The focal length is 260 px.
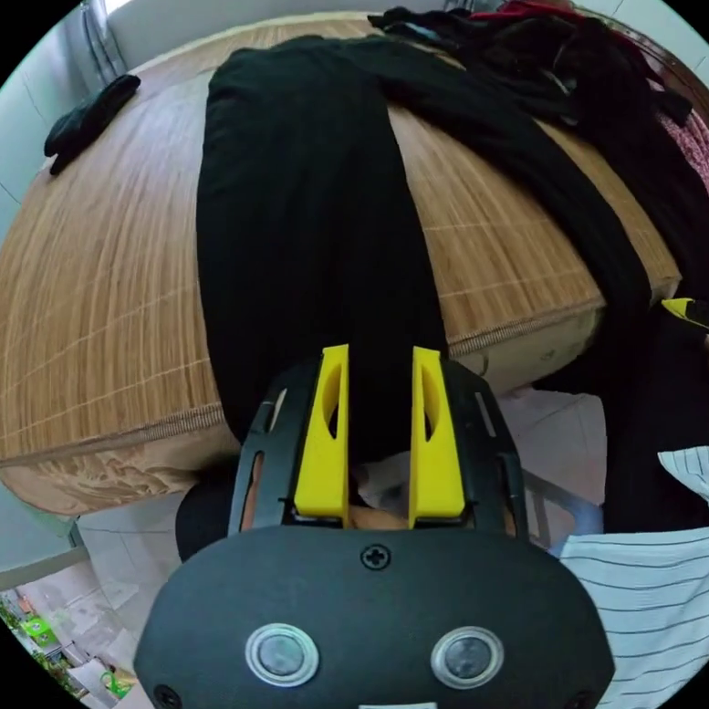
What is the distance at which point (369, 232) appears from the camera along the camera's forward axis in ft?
0.729

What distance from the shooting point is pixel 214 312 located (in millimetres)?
204

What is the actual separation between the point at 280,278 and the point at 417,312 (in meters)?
0.120

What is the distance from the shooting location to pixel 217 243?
219mm

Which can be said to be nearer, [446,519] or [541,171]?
[446,519]

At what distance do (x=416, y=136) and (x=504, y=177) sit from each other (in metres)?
0.138

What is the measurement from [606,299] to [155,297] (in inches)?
20.81

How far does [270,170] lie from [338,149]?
83mm

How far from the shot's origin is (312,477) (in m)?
0.070

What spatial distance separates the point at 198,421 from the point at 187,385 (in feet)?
0.104

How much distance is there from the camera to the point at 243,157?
0.248 metres

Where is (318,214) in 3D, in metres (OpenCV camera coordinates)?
(-0.035, -0.131, 0.222)

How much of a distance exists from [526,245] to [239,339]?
316 millimetres

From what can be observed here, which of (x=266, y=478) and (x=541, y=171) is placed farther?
(x=541, y=171)

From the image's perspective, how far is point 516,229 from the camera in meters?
0.248

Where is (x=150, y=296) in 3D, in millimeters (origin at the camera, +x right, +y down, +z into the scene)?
(-212, -60, 216)

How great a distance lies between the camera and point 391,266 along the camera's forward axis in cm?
21.6

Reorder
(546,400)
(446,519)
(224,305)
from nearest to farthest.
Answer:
(446,519)
(224,305)
(546,400)

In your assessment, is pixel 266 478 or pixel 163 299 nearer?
pixel 266 478

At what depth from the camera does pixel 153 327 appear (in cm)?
20.8

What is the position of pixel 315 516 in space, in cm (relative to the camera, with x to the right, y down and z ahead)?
(-1.2, 4.5, 6.3)

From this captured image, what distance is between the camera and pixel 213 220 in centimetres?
22.6

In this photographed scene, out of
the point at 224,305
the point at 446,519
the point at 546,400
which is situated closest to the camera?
the point at 446,519
